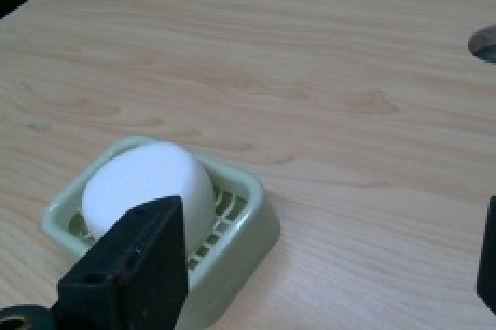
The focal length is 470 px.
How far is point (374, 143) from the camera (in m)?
0.30
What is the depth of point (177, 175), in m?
0.24
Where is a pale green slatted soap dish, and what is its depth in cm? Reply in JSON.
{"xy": [229, 253], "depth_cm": 23.1}
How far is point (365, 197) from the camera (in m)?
0.27
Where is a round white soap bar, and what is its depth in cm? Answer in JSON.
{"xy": [152, 173], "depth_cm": 24.2}
